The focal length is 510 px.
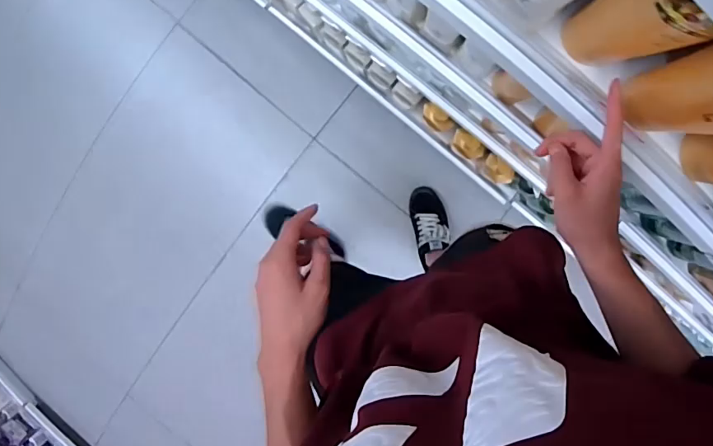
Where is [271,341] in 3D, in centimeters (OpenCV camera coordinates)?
(-8.3, 11.5, 47.7)

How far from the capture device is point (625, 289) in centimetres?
40.3

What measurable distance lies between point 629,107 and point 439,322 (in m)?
0.275

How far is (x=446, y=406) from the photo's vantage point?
331mm

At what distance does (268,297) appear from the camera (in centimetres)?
48.1

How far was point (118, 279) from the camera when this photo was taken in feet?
5.164

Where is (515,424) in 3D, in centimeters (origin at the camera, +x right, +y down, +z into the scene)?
(8.5, 11.6, 25.9)

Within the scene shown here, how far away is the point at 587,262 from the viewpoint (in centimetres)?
41.4

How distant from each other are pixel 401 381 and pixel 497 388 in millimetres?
108

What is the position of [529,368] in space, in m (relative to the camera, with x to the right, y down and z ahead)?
(0.107, 0.095, 0.300)

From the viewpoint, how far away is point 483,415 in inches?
11.16

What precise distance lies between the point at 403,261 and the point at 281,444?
1.104 m

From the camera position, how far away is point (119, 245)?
5.066 ft

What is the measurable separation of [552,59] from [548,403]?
0.312m

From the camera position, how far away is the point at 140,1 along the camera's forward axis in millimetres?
1422

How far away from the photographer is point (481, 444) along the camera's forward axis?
0.853 ft
